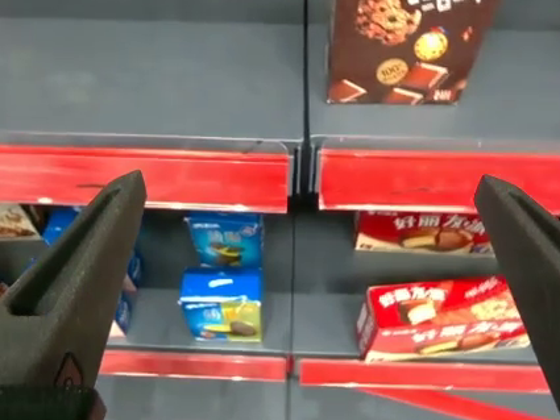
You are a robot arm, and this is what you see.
**Question:** Looking at this photo, is the brown box near (410, 29) farther from the camera than the red box near (444, 319)?
**Answer:** no

**Question:** I'd like to know which is nearer the camera: the spot at (519, 383) or the spot at (556, 173).
**Answer:** The spot at (556, 173) is nearer the lens.

**Question:** From where this photo was taken, how far away is the spot at (268, 329)?
**Answer:** 0.569 m or so.

**Question:** depth of the spot at (232, 84)
**Answer:** The depth is 0.291 m.

**Question:** Taking depth into account, what's the distance between the red box near (444, 319) and the brown box near (410, 29)?
**Answer:** It comes to 0.343 m.

**Question:** Estimate the distance from the camera to the spot at (489, 46).
**Answer:** That's 0.307 m.

**Question:** Is the distance from the camera to the spot at (372, 21) greater than the distance to the spot at (276, 240)?
**Answer:** no

